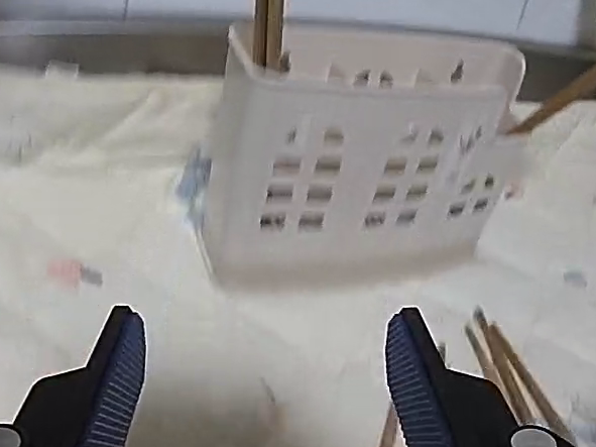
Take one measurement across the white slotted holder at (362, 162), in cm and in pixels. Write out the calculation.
Real span ~ 15.0 cm
Edge pixels: (356, 278), (373, 31)
Span in pixels = sqrt((373 - 356)**2 + (278 - 31)**2) = 248 px
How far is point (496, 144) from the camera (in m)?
0.355
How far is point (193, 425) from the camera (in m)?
0.283
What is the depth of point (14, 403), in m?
0.269
